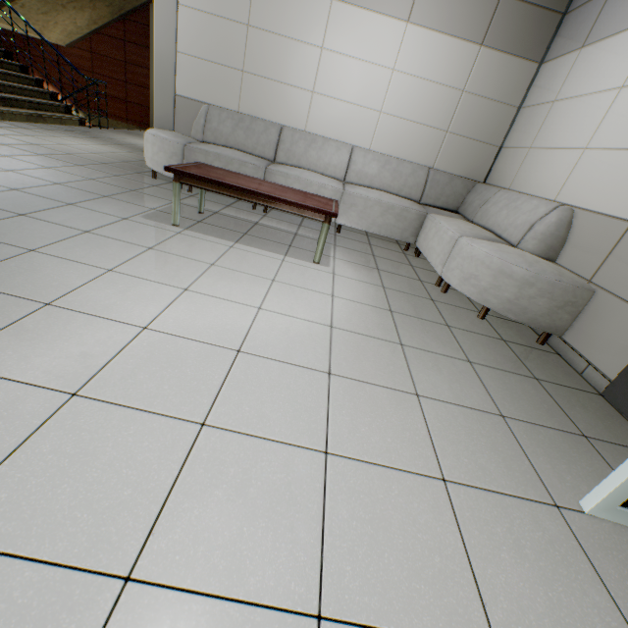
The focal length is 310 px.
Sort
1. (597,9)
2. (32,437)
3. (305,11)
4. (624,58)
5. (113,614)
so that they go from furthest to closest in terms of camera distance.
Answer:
(305,11) > (597,9) > (624,58) > (32,437) > (113,614)

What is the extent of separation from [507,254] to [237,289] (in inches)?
90.6

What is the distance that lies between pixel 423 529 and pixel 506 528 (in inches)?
13.9

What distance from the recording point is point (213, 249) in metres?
2.79

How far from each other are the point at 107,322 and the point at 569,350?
335 centimetres

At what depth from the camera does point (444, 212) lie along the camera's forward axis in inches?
175

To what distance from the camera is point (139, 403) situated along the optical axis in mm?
1242

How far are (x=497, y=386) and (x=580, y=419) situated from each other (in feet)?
1.62

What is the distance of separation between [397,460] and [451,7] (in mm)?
5312

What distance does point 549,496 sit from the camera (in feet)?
4.44

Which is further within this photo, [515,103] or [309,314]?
[515,103]

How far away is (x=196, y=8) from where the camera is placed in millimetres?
4082

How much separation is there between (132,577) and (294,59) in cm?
539

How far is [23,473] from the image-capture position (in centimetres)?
94

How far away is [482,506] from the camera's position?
1.23 metres

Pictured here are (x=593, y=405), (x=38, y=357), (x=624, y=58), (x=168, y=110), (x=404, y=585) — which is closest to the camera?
(x=404, y=585)

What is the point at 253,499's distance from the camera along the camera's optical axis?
1.03 meters

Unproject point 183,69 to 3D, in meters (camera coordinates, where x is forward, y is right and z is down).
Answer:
(4.40, -1.82, -3.43)

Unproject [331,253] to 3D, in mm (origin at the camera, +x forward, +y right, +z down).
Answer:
(3557, 195, -684)

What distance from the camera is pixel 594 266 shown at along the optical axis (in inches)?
103

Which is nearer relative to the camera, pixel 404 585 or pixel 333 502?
pixel 404 585

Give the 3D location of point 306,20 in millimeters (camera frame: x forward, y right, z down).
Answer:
(4059, -95, -3799)
